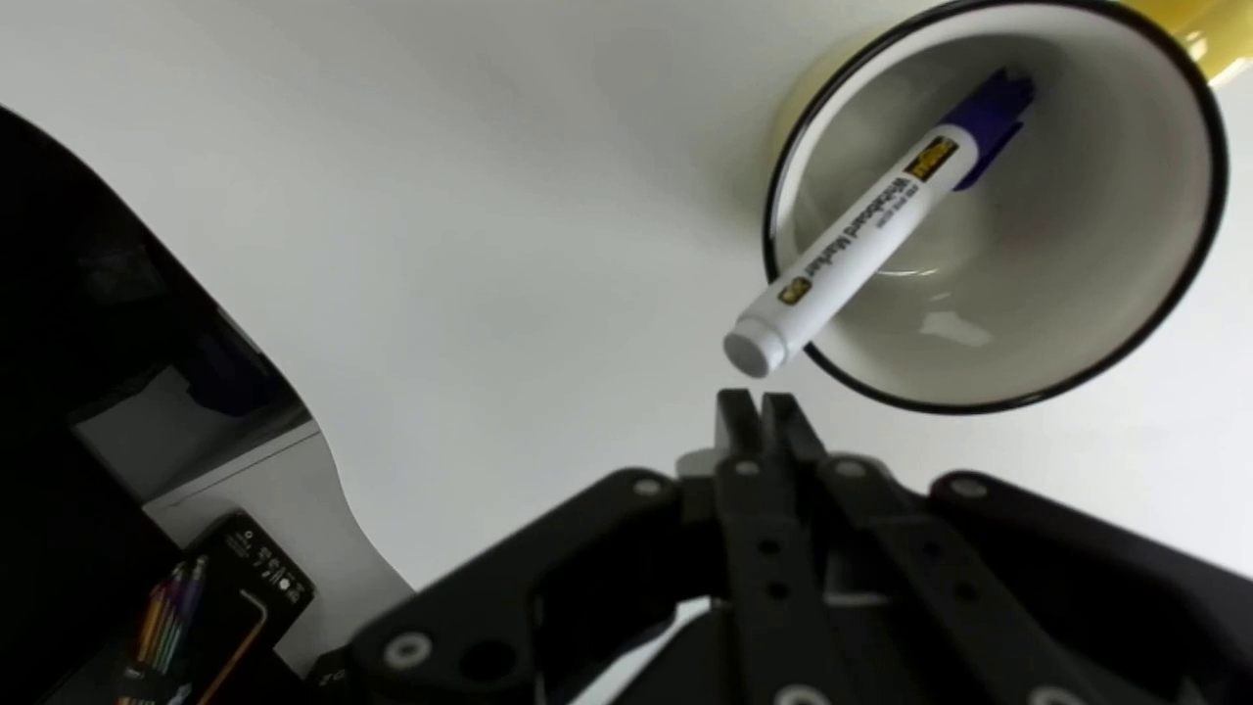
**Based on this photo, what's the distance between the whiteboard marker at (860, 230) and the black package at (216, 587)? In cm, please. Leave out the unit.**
56.0

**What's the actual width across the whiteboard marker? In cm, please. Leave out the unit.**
1.4

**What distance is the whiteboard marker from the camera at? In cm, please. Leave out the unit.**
16.0

